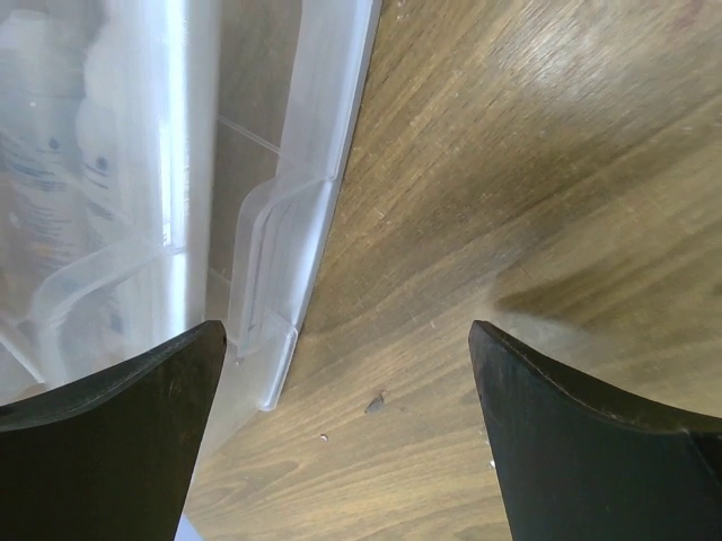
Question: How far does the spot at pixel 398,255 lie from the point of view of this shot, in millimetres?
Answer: 171 mm

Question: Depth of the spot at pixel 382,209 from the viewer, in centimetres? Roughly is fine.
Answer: 17 cm

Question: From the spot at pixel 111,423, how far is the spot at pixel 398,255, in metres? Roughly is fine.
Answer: 0.11 m

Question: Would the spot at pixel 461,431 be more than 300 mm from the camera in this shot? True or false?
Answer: False

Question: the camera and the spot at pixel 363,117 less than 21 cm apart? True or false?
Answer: True

